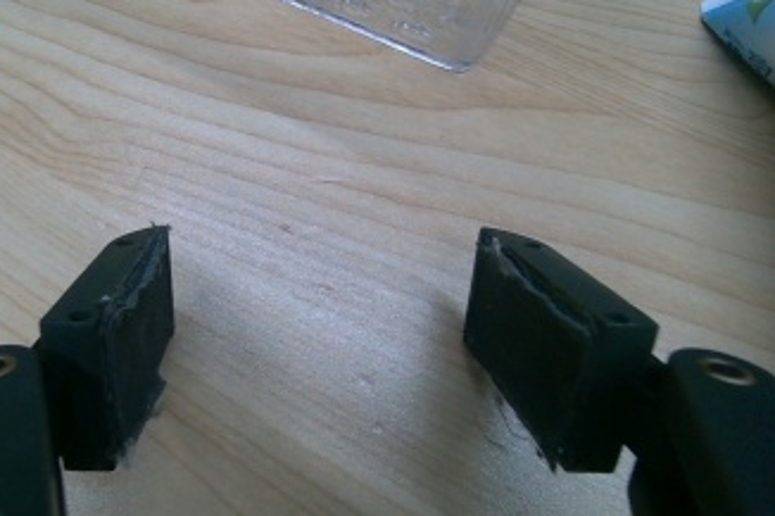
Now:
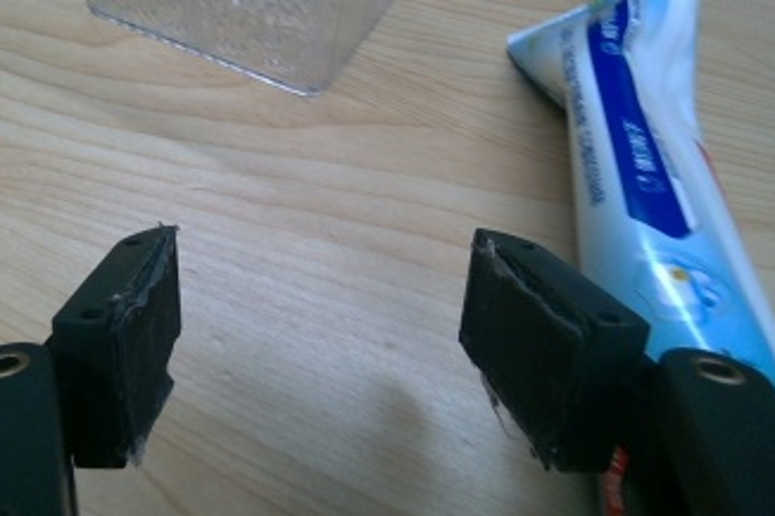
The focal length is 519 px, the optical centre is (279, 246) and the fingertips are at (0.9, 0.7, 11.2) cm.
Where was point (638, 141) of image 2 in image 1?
out of view
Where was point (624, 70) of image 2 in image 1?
out of view
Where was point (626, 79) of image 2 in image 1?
out of view
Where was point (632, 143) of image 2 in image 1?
out of view
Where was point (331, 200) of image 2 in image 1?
[494, 204]
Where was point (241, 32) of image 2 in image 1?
out of view
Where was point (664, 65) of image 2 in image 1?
out of view
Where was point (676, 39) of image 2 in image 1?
out of view
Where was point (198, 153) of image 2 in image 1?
[327, 137]
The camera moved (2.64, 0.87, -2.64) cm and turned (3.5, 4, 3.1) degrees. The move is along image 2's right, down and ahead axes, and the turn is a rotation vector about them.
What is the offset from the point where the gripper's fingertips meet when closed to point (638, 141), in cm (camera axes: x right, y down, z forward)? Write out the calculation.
In image 1: out of view, so can't triangulate
Depth by eye ≈ 11.7 cm
Right of the camera = (x - centre x) · depth / focal length = (638 - 279) · 11.7 / 519 = 8.1 cm
Down from the camera = (y - centre y) · depth / focal length = (141 - 246) · 11.7 / 519 = -2.4 cm
Offset = (right, down, depth) - fingertips = (8.1, -2.4, 11.7) - (0.9, 0.7, 11.2) = (7.2, -3.1, 0.5) cm
Between the fingers? no
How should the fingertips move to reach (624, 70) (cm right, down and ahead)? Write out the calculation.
In image 1: out of view, so can't triangulate
Depth by eye ≈ 13.2 cm
Right of the camera ≈ 8.9 cm
Down from the camera ≈ -4.6 cm
Offset = (right, down, depth) - fingertips = (8.9, -4.6, 13.2) - (0.9, 0.7, 11.2) = (8.0, -5.3, 2.0) cm
Between the fingers? no
